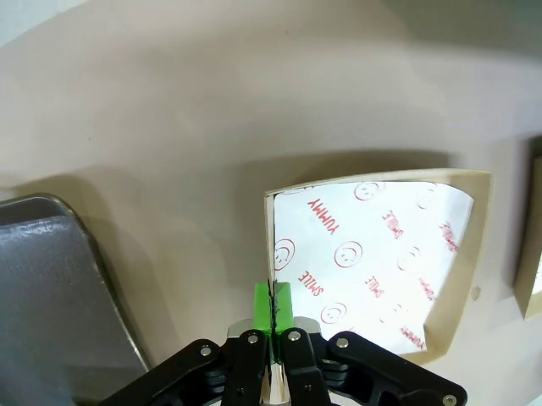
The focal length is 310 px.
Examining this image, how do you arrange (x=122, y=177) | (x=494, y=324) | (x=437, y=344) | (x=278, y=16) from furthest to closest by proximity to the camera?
(x=494, y=324), (x=437, y=344), (x=122, y=177), (x=278, y=16)

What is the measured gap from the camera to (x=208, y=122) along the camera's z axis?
0.510 ft

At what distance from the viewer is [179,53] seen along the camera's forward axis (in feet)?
0.469

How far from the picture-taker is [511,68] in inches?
5.85

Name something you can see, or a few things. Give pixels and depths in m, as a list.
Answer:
- empty cardboard box [373,262]: 0.175 m

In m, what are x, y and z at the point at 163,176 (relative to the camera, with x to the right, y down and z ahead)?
(-0.060, -0.017, 0.163)

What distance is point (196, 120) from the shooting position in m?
0.155

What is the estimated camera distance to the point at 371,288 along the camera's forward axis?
0.180 meters

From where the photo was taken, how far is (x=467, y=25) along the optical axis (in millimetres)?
140

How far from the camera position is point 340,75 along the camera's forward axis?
15.0cm

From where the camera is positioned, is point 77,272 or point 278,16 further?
point 77,272

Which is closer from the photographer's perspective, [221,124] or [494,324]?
[221,124]

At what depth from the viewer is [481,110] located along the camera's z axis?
15.8cm

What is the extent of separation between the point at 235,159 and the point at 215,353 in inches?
4.02

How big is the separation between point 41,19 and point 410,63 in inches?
8.98

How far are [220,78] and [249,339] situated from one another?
125 mm

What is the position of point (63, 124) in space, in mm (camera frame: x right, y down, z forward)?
(-123, -49, 150)

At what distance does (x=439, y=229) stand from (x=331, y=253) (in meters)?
0.074
